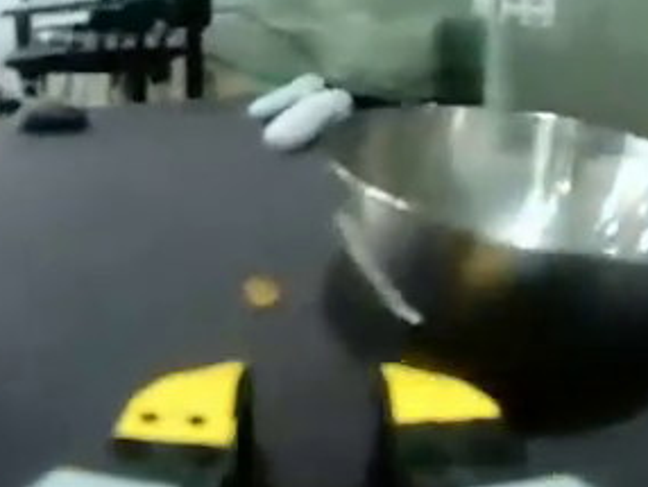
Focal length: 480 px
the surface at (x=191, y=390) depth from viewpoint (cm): 9.8
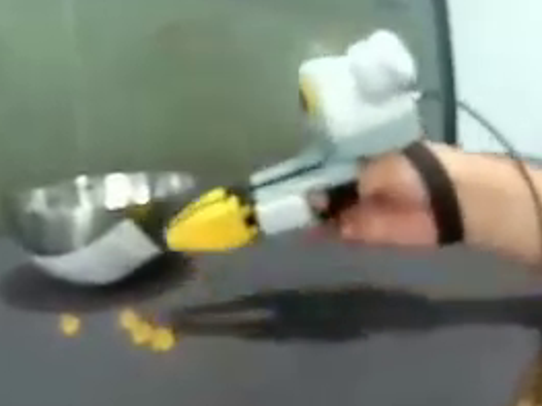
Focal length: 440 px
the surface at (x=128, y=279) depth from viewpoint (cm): 40.5
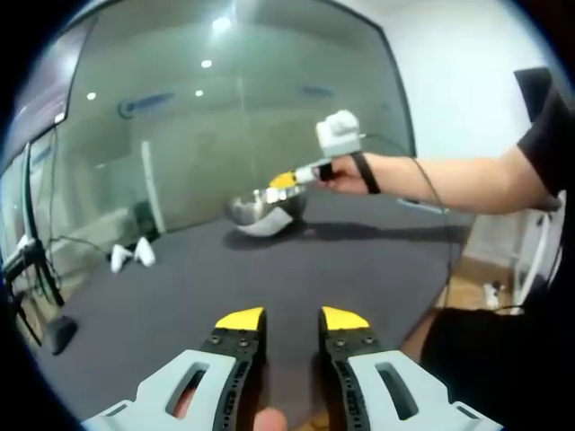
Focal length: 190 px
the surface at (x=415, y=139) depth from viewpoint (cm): 114.8
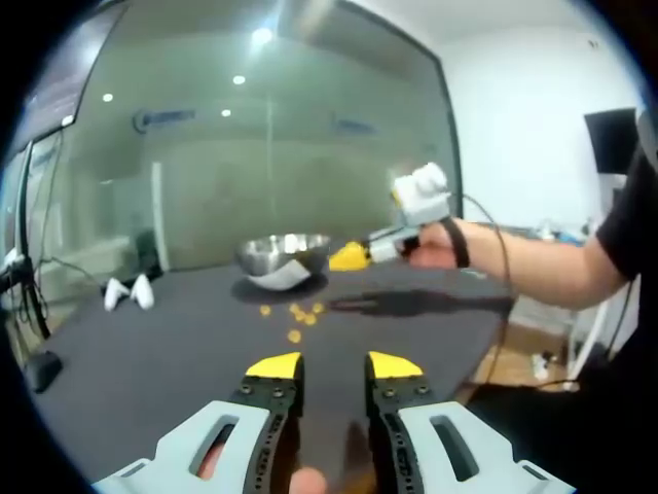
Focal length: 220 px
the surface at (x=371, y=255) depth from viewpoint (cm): 28.4
